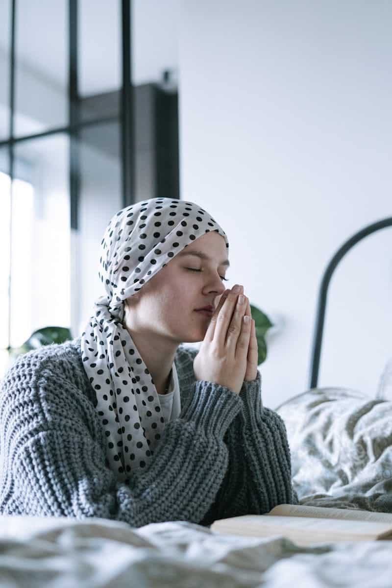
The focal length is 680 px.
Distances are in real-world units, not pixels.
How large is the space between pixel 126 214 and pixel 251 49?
5.24ft

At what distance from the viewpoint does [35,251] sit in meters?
3.19

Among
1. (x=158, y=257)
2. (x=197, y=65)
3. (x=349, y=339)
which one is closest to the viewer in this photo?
(x=158, y=257)

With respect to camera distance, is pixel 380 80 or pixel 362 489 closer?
pixel 362 489

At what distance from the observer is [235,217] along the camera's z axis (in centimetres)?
264

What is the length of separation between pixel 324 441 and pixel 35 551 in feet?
4.04

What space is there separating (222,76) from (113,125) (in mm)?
720

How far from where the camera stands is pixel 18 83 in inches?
128

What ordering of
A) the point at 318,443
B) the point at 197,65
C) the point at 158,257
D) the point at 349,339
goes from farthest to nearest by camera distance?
the point at 197,65
the point at 349,339
the point at 318,443
the point at 158,257

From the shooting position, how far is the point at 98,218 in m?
3.24

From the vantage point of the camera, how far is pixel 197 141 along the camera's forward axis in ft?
9.14

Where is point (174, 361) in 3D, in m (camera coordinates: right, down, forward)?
(-0.05, 0.15, 1.49)

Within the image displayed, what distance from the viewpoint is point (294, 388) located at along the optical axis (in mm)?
2455

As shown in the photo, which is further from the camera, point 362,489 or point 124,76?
point 124,76

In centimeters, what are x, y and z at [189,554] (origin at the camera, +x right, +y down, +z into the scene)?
(-1, 24, 62)

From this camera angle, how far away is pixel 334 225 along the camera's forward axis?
7.95ft

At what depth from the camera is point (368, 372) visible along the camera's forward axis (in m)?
2.31

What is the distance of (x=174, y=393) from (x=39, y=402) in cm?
34

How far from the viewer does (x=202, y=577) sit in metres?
0.52

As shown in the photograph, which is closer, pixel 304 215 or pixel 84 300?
pixel 304 215

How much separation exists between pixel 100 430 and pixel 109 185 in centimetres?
218

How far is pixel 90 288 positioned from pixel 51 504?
7.38 feet

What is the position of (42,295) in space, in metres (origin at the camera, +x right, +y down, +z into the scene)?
(-0.72, 0.01, 3.20)
